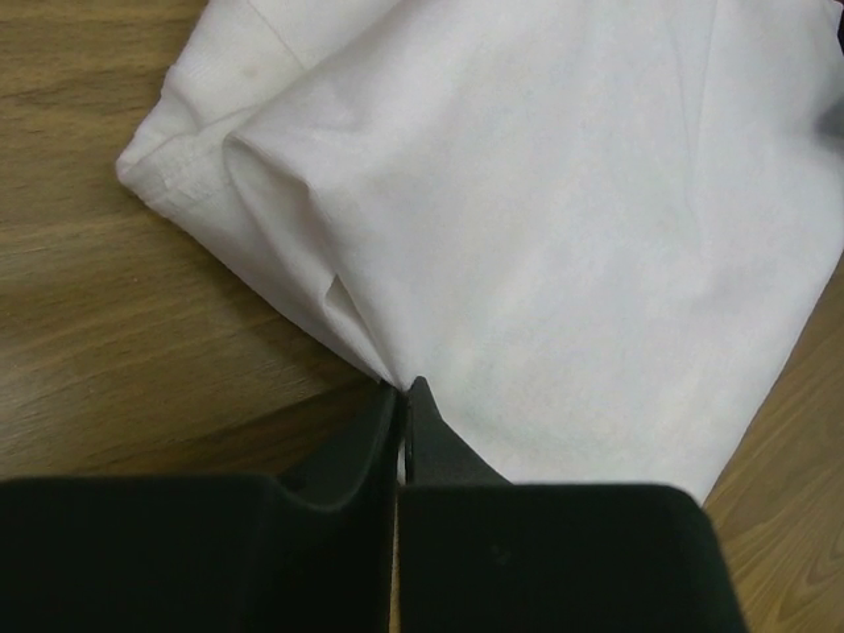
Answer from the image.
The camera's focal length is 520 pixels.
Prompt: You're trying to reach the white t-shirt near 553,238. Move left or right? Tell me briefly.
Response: Confirmed: right.

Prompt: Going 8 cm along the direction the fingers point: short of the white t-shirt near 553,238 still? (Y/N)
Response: N.

